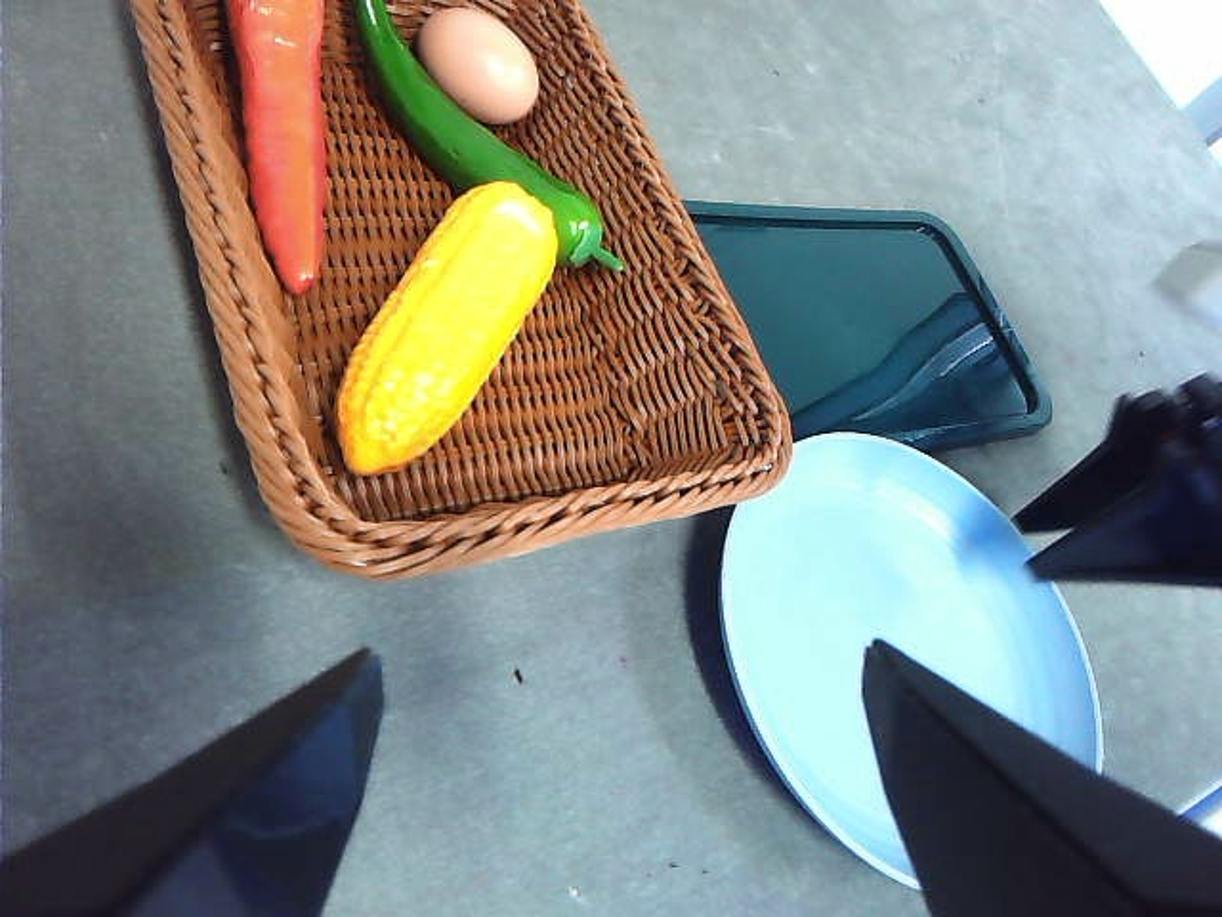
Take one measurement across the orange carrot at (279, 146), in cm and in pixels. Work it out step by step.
Physical span ≈ 2.9 cm
Opposite edges: (245, 147), (325, 146)
Span in the image = √((325 - 245)² + (147 - 146)²) = 80 px
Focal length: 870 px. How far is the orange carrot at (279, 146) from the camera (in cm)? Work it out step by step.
Depth = focal length · physical span / span in the image = 870 · 2.9 / 80 = 31.5 cm
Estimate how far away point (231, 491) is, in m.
0.300
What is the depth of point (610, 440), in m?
0.367
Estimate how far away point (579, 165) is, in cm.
40.6
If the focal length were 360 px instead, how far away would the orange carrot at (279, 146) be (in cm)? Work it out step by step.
Depth = focal length · physical span / span in the image = 360 · 2.9 / 80 = 13.1 cm
